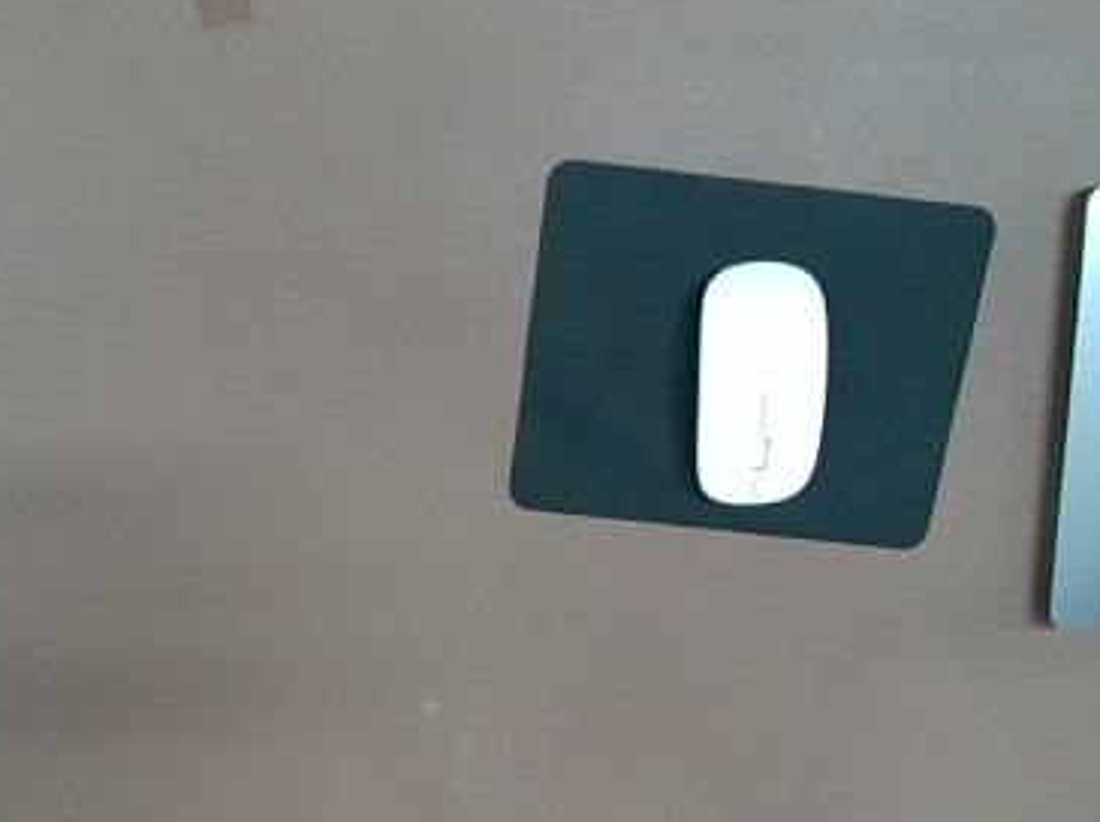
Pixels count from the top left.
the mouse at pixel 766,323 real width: 2 inches.
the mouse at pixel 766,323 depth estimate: 21 inches.
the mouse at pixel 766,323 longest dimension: 4 inches.
